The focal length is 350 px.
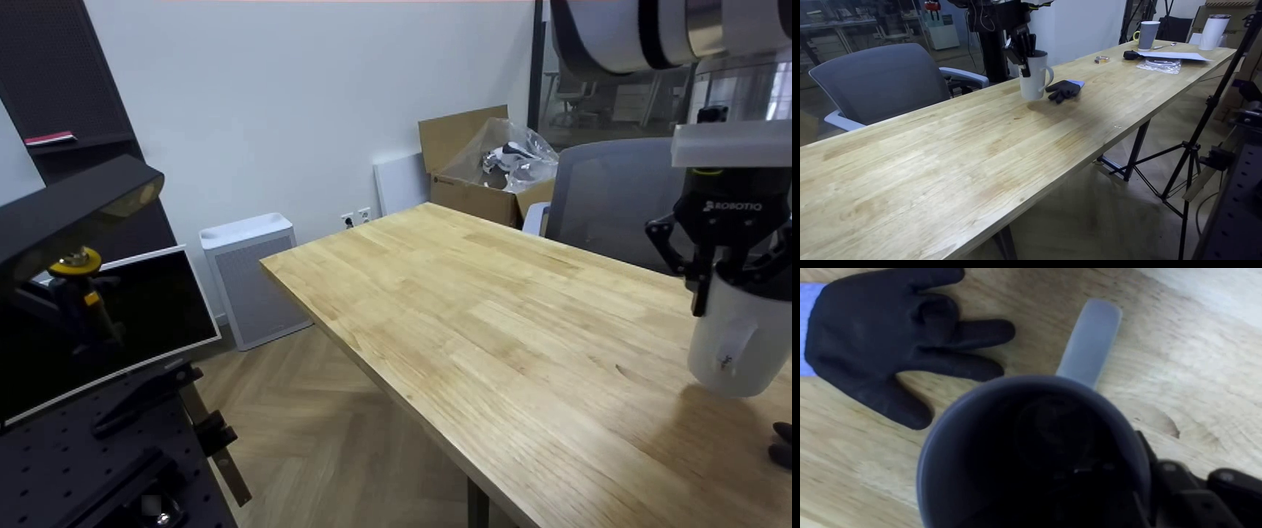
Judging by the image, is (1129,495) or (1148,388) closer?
(1129,495)

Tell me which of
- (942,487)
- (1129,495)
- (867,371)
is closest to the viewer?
(1129,495)

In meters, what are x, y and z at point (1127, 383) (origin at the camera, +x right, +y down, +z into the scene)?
(0.077, -0.012, 0.271)

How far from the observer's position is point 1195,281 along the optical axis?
0.26 m

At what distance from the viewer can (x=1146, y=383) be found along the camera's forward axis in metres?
0.27

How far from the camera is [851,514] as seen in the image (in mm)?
315

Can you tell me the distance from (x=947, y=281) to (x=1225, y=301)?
20.5 cm

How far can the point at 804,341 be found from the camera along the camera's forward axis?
288 mm

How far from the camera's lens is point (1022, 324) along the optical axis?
10.80 inches

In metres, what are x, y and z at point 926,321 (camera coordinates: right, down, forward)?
(-0.075, -0.055, 0.263)

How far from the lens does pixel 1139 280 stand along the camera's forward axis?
260 millimetres

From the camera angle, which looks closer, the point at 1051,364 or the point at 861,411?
the point at 1051,364

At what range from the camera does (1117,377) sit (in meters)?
0.27

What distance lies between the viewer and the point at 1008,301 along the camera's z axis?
27.3cm

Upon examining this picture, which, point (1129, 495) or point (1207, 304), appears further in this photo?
point (1207, 304)

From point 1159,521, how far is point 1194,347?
0.608 ft

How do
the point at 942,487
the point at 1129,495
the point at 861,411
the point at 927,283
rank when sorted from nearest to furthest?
the point at 1129,495
the point at 942,487
the point at 927,283
the point at 861,411

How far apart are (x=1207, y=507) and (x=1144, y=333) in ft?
0.64

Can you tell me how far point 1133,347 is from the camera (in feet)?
0.88

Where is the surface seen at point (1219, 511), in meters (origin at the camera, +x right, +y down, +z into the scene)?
(0.051, 0.031, 0.090)

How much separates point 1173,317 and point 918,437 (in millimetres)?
226

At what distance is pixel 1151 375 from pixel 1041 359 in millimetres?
88

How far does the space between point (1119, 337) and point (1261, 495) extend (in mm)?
182
